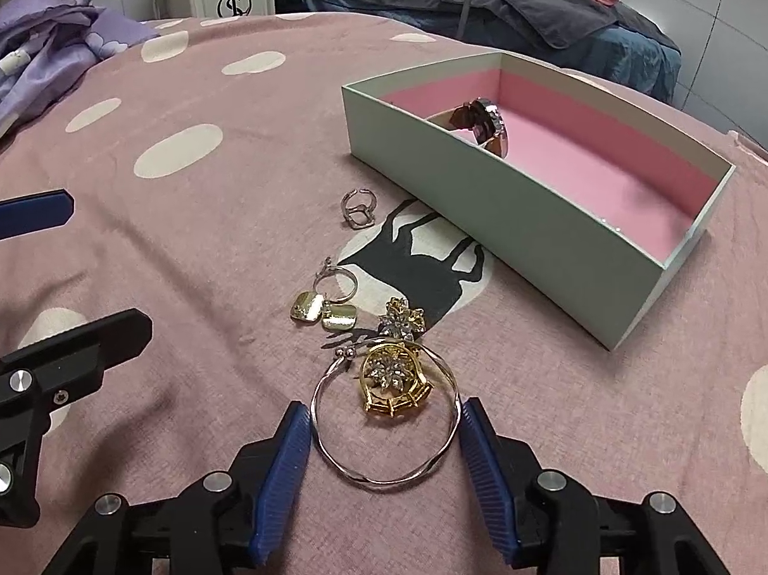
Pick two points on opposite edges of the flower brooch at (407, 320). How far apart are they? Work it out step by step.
True size ≈ 1.7 cm
Opposite edges: (384, 314), (425, 325)
Size in the image = √((425 − 384)² + (325 − 314)²) = 42 px
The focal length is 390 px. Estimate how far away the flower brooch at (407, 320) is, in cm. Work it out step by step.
Depth = focal length × true size / size in the image = 390 × 1.7 / 42 = 15.8 cm
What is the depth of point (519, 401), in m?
0.130
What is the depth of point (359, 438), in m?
0.123
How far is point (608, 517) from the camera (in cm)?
6.6
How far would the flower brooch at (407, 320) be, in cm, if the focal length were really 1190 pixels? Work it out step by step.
Depth = focal length × true size / size in the image = 1190 × 1.7 / 42 = 48.2 cm
